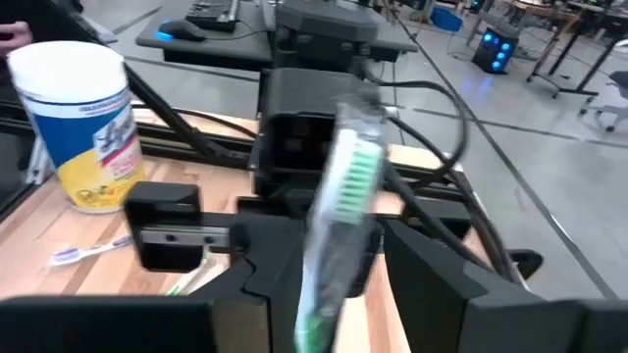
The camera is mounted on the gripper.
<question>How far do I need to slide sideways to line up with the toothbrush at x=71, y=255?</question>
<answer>311 mm to the left</answer>
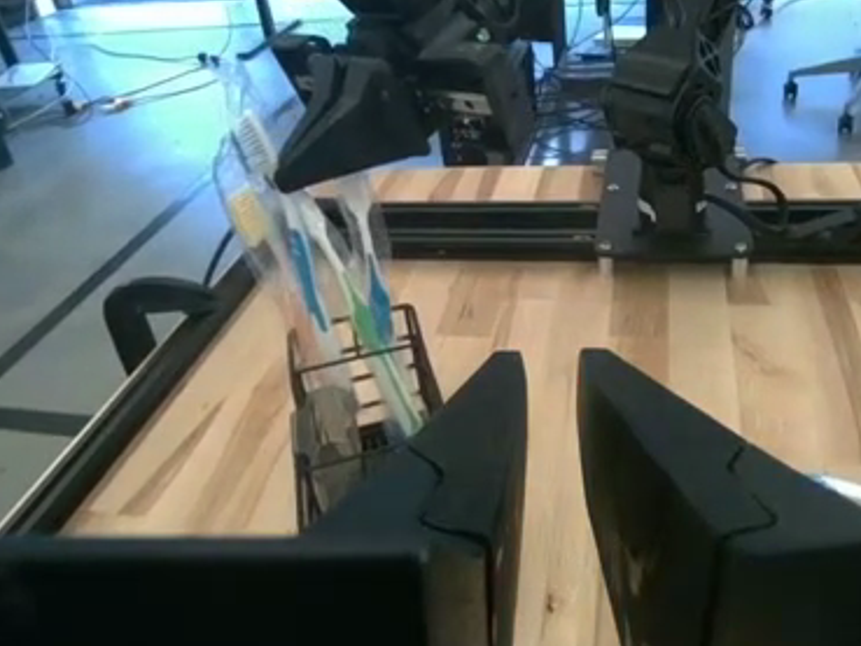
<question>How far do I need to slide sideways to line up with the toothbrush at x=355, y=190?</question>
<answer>84 mm to the left</answer>
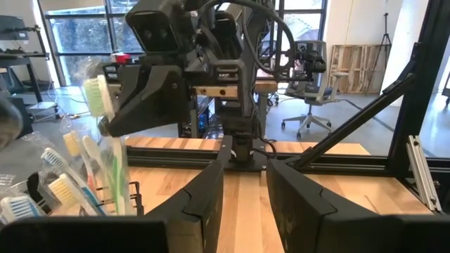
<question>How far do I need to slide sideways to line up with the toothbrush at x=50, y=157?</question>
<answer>212 mm to the left</answer>
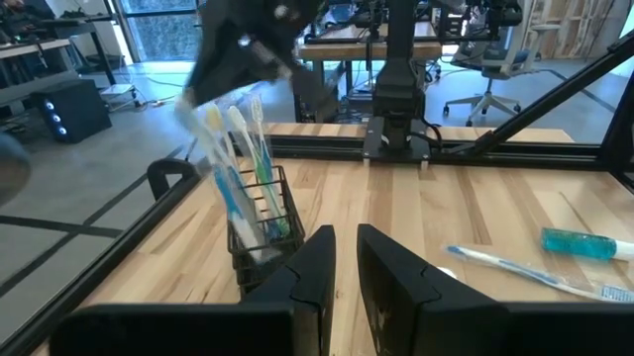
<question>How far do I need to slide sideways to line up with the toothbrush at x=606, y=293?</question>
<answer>301 mm to the right</answer>
